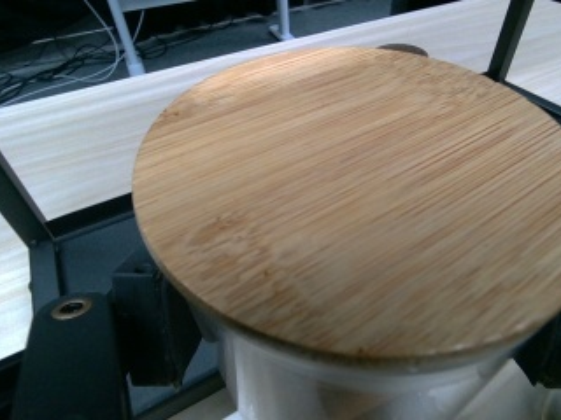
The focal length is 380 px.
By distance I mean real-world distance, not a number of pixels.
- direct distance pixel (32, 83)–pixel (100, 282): 1.944 meters
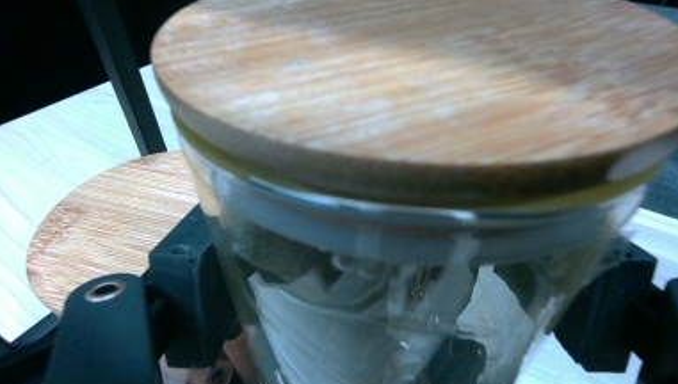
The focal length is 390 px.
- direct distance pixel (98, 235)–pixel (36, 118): 0.346 meters
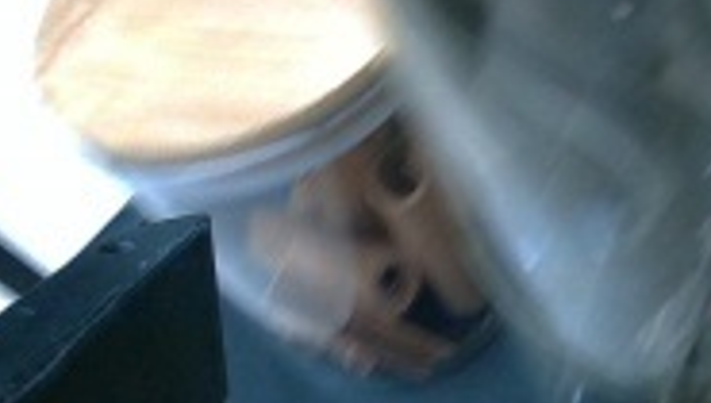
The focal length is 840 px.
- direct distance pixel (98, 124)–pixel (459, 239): 0.064 meters
